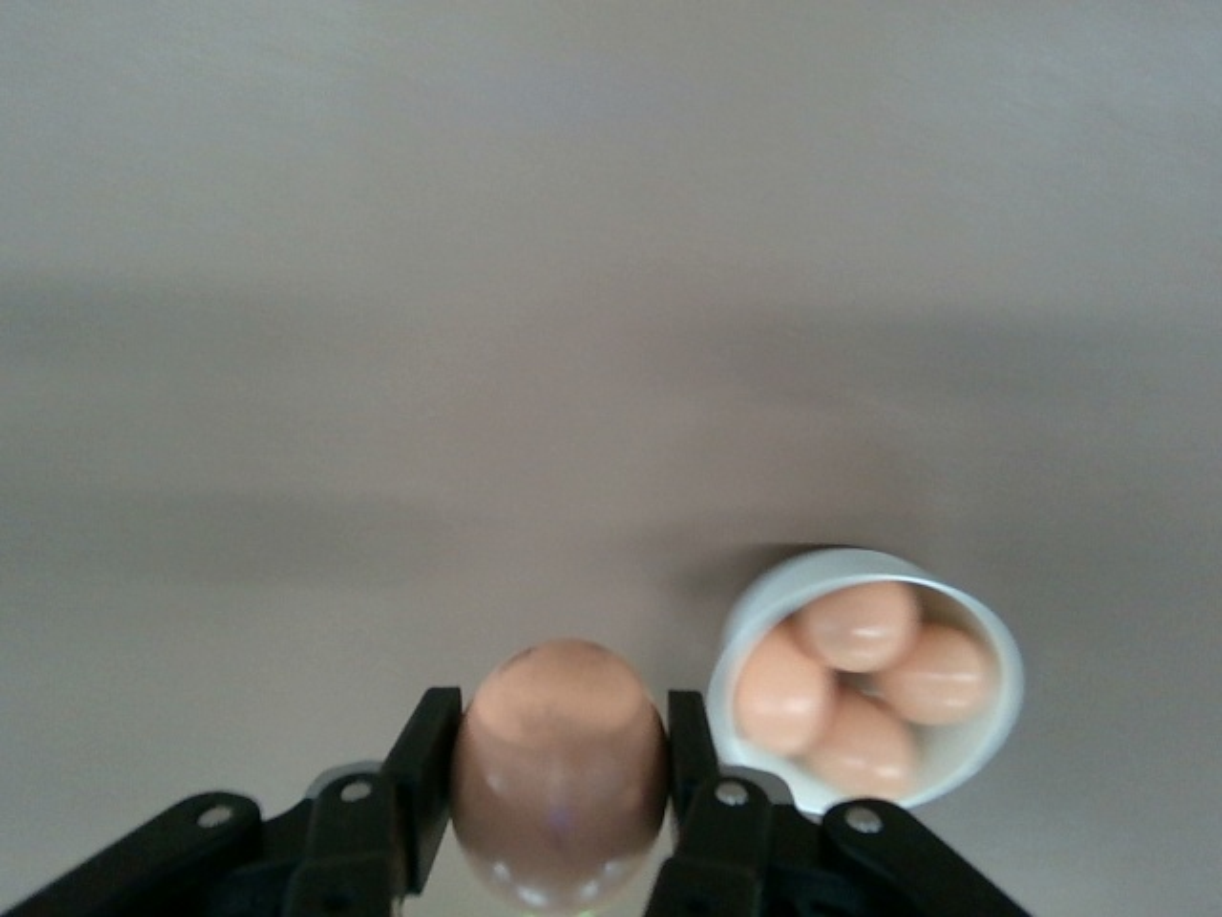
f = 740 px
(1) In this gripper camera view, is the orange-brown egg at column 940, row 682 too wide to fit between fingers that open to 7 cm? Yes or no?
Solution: no
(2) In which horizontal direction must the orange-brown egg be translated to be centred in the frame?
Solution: left
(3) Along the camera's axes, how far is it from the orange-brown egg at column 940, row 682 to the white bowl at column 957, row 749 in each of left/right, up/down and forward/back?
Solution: 1.4 cm right, 3.3 cm down and 1.5 cm forward
